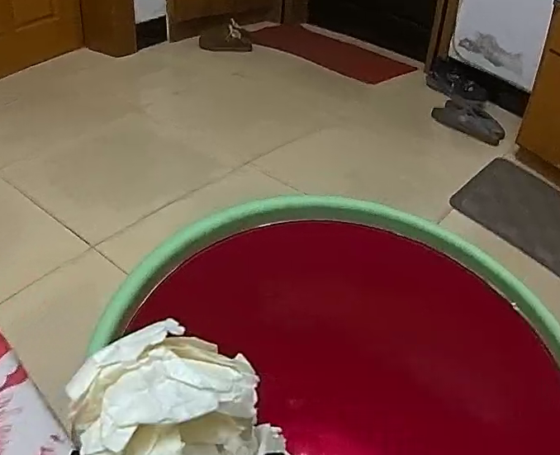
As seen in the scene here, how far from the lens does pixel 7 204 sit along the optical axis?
1165 millimetres

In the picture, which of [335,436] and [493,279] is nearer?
[493,279]

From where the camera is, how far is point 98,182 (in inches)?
49.55

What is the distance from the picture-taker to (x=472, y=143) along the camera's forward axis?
170.1 centimetres

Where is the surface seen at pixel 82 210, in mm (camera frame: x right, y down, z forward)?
(-470, -51, 1159)

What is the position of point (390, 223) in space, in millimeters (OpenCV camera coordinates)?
(62, -4, 281)

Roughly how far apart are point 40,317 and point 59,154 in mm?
646

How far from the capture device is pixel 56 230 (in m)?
1.096

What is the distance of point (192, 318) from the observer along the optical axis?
0.864 ft

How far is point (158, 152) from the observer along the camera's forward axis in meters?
1.398

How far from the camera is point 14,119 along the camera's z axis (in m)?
1.538

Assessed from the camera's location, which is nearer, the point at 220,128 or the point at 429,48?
the point at 220,128

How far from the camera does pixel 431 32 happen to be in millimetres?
2270

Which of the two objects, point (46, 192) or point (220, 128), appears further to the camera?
point (220, 128)

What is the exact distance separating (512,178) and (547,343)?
145.8cm

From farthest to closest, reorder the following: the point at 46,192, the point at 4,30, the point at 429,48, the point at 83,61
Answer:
the point at 429,48 → the point at 83,61 → the point at 4,30 → the point at 46,192

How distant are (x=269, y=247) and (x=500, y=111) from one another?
207.5cm

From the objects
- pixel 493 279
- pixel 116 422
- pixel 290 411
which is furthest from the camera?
pixel 290 411

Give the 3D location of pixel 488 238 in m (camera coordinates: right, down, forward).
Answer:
(0.543, 0.006, 1.246)

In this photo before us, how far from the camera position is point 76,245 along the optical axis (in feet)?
3.476

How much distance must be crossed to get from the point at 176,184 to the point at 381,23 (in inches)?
66.54

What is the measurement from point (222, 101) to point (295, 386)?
147.1 cm

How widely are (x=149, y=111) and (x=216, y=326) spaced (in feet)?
4.759
